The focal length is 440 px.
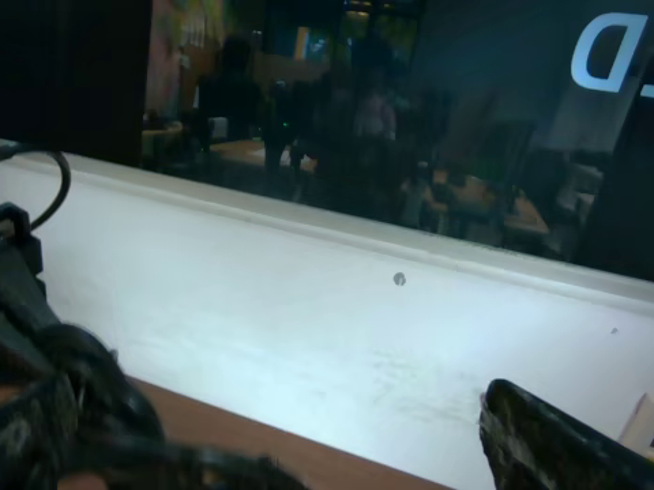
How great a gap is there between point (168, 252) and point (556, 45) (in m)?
0.620

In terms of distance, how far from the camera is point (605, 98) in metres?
0.577

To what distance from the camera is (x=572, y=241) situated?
63.7cm

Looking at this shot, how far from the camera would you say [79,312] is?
0.797m

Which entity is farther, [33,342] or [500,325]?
[500,325]

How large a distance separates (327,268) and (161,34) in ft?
1.463

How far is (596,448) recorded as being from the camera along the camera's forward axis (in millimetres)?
70

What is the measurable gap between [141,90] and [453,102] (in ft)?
1.594

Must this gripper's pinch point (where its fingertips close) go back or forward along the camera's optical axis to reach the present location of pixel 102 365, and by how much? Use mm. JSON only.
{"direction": "forward", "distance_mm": 83}

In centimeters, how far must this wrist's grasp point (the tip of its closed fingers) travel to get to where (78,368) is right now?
13.1

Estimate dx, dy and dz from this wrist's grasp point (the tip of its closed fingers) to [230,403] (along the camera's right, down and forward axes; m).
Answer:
(-0.164, 0.251, 0.688)

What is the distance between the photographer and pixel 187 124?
2.294 feet

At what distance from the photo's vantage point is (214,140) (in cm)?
69.7

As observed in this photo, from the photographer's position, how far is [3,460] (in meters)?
0.065

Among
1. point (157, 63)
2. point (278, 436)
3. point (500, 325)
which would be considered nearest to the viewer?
point (500, 325)

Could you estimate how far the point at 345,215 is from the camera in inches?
27.12

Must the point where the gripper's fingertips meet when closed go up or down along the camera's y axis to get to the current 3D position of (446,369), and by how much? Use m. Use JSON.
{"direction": "down", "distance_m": 0.150}

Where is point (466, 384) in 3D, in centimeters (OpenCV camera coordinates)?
(20.3, 20.6, 67.4)

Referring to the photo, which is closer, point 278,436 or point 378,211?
point 378,211

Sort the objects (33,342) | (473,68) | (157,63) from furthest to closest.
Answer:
1. (157,63)
2. (473,68)
3. (33,342)

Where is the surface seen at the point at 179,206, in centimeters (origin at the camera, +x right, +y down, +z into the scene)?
(-23.6, -6.2, 68.3)

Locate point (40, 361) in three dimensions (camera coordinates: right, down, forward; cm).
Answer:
(-13.1, 5.4, 18.9)

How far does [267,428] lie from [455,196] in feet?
1.638

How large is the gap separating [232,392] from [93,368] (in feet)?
2.098

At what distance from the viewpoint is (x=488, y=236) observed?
2.156 ft

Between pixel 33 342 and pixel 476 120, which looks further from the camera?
pixel 476 120

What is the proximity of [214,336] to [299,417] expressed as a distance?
0.657 ft
